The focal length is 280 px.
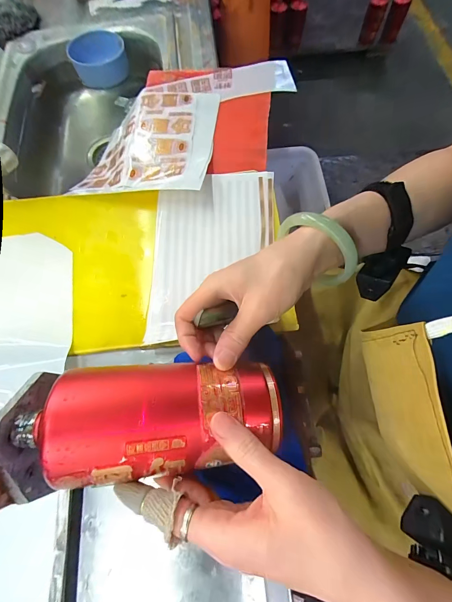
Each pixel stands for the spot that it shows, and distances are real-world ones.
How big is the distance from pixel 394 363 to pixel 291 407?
13.0cm

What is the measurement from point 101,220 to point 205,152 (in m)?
0.183

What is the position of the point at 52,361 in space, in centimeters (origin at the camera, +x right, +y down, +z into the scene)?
(-21.1, 7.4, 34.6)

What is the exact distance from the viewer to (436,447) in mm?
152

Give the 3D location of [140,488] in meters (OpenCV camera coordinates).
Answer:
(-0.061, 0.134, 0.204)

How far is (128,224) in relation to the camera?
15.59 inches

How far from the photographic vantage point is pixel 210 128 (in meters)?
0.447

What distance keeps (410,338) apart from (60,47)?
2.673 feet

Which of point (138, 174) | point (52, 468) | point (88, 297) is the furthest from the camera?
point (138, 174)

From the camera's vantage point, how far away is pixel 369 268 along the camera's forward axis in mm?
306

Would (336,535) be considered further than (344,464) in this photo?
No

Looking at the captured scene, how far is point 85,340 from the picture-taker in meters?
0.348

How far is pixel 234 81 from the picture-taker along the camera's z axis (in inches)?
19.66

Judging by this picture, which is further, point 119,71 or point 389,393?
point 119,71

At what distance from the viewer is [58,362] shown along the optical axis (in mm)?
346

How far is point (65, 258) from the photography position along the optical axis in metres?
0.397

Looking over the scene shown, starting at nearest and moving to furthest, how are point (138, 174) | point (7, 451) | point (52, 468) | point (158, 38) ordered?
point (52, 468) < point (7, 451) < point (138, 174) < point (158, 38)

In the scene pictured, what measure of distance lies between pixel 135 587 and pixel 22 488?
0.157 m

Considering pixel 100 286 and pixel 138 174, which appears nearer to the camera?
pixel 100 286

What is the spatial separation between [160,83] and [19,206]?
323mm

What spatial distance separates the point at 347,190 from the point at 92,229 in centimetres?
110.9

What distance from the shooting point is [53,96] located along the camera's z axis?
629 mm

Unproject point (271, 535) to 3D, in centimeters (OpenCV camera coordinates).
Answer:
(2.6, 13.3, 16.1)
